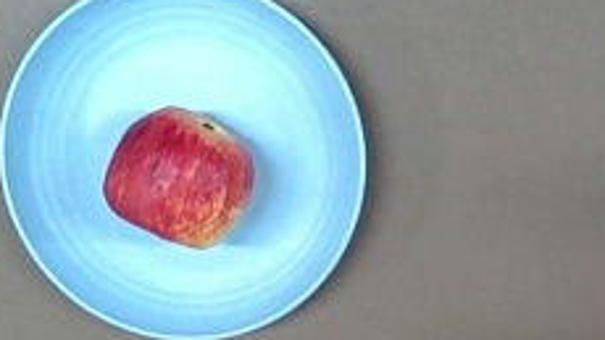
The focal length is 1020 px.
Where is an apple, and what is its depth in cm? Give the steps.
Position in the image: (180, 175)
Opposite edges: (120, 145), (245, 207)
Size in pixels = √((245 − 120)² + (207 − 145)²) = 140 px
Actual size ≈ 6.9 cm
Depth = focal length × actual size ÷ size in pixels = 1020 × 6.9 ÷ 140 = 50.3 cm
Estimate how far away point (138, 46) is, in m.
0.555
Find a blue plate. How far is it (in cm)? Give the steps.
Position in the image: (151, 43)
Opposite edges: (1, 156), (364, 156)
Size in pixels = 364 − 1 = 363 px
Actual size ≈ 19.8 cm
Depth = focal length × actual size ÷ size in pixels = 1020 × 19.8 ÷ 363 = 55.6 cm
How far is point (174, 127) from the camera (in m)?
0.512
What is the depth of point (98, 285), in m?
0.576
